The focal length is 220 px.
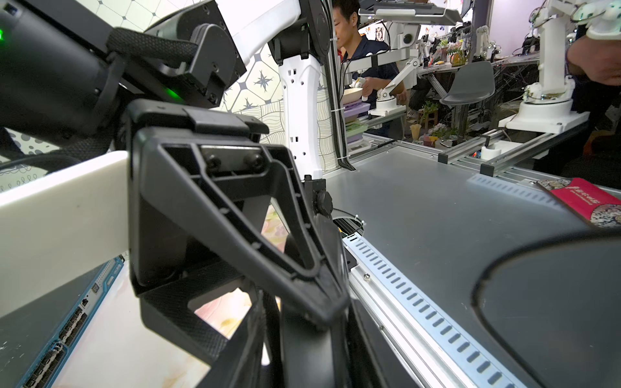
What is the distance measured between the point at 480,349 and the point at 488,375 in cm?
2.6

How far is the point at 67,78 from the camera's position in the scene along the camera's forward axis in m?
0.111

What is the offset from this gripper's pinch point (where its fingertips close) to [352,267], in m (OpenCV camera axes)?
(0.082, 0.083, 0.298)

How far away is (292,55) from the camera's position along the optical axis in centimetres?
36.2

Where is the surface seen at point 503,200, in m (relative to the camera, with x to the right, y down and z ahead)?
(0.427, 0.024, 0.472)

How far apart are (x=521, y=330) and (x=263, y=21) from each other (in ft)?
1.545

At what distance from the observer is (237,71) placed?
214 mm

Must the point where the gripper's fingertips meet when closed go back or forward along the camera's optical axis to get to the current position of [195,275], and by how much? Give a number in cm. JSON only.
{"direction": "forward", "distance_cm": 3.3}

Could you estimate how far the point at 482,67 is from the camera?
6.959 feet

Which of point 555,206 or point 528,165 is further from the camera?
point 528,165

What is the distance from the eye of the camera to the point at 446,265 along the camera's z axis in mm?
363

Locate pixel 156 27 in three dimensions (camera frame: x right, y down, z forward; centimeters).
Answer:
(-11.9, -12.0, 17.3)

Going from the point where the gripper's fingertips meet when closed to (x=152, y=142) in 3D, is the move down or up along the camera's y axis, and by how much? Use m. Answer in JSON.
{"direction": "up", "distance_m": 0.065}

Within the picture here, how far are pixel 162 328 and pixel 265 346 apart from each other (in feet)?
0.187

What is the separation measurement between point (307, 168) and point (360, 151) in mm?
573

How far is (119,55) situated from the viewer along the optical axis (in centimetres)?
13.7

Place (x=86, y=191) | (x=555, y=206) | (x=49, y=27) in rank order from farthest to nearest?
(x=555, y=206) > (x=49, y=27) > (x=86, y=191)

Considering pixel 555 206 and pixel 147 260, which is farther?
pixel 555 206

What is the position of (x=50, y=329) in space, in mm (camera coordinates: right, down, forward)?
(-424, 218, 359)

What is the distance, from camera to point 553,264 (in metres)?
0.328

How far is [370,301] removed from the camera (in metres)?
0.337

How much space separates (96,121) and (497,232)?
0.559 m

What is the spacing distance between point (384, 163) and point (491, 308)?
528 millimetres

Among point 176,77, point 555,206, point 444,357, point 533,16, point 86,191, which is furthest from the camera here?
point 533,16

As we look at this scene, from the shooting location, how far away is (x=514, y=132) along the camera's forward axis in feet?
2.391

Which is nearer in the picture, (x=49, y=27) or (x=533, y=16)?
(x=49, y=27)

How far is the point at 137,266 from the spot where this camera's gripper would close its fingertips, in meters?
0.080
